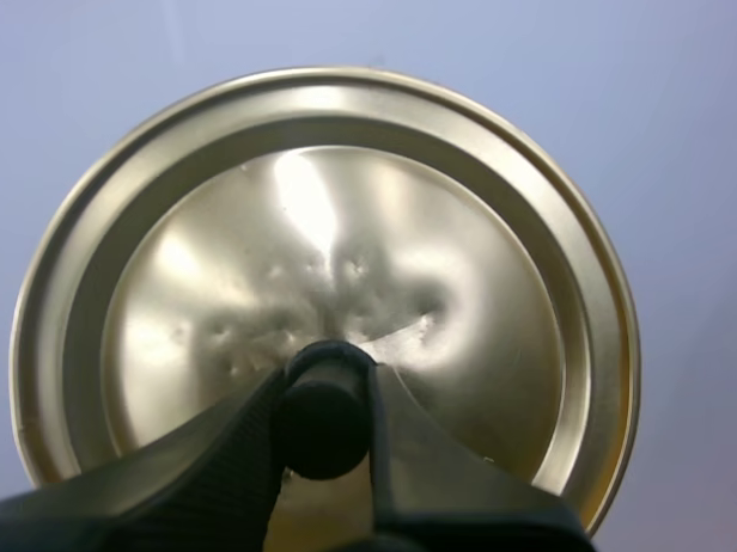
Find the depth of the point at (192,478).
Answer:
The point at (192,478) sits 7.1 cm from the camera.
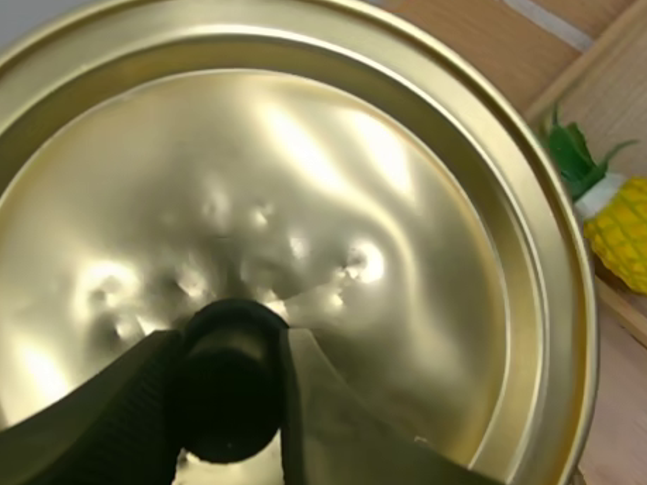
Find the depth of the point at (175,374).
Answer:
The point at (175,374) sits 10.9 cm from the camera.
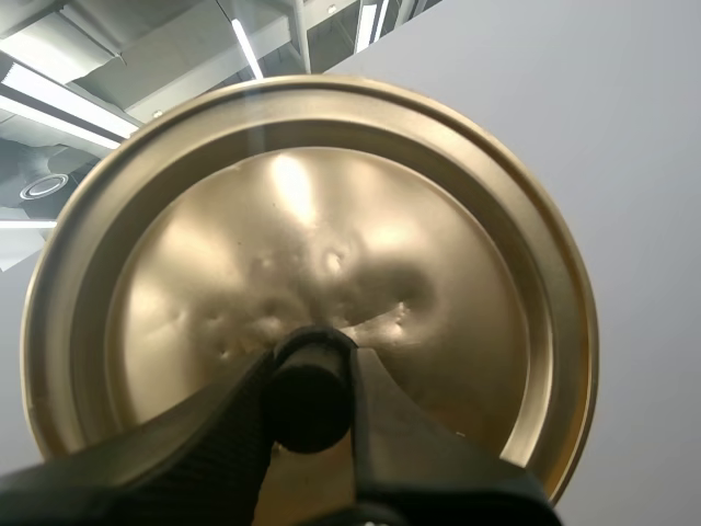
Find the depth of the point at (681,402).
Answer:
The point at (681,402) sits 36.7 cm from the camera.
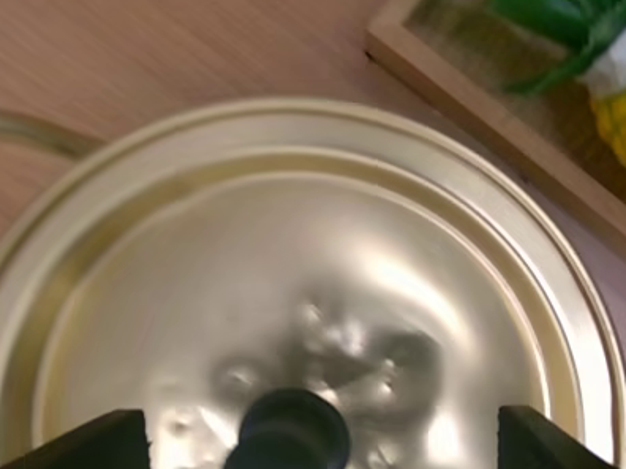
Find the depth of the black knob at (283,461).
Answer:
The black knob at (283,461) sits 12.3 cm from the camera.
